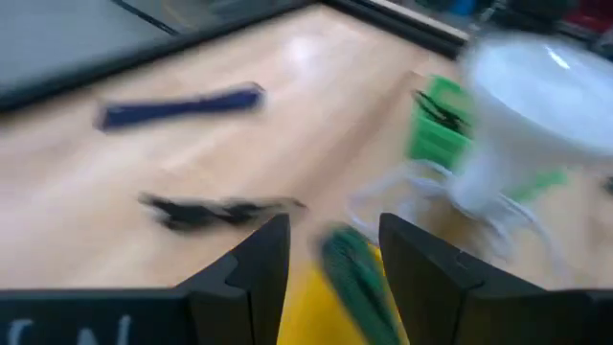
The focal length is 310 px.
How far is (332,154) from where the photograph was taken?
339 millimetres

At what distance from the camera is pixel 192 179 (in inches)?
11.04

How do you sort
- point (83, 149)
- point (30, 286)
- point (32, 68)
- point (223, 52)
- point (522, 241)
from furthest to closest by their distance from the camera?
point (32, 68), point (223, 52), point (522, 241), point (83, 149), point (30, 286)

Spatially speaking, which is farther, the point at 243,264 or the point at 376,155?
the point at 376,155

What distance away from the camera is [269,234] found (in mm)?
87

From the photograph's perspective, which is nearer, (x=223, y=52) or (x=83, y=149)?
(x=83, y=149)

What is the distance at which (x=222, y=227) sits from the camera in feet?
0.830

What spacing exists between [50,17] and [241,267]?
2.757 metres

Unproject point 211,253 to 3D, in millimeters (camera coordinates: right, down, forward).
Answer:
(-75, 59, 236)

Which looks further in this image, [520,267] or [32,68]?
[32,68]

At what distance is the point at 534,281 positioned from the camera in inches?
10.91

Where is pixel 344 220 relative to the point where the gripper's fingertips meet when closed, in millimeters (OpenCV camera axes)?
(22, 22, 172)

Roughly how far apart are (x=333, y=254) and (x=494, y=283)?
11.8cm

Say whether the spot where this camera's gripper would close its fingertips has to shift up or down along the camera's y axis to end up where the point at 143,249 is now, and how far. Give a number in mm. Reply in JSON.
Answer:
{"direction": "down", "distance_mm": 36}

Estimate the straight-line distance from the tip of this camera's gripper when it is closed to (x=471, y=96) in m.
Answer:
0.104

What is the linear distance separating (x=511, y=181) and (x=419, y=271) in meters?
0.138

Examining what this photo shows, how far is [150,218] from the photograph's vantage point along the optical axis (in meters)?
0.247

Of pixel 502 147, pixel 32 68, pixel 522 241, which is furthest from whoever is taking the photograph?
pixel 32 68

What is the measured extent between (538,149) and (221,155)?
254 mm

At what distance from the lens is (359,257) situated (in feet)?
0.555

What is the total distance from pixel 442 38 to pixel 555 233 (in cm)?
44.0

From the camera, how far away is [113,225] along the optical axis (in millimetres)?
236

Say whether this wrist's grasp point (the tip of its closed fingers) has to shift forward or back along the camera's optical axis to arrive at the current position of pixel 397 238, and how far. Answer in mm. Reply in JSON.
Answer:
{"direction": "back", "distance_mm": 20}

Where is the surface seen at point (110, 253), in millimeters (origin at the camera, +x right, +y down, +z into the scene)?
(-143, 56, 222)

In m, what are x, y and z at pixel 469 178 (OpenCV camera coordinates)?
(0.103, 0.002, 0.198)

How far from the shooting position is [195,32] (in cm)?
43.5

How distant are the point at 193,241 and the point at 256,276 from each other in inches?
7.71
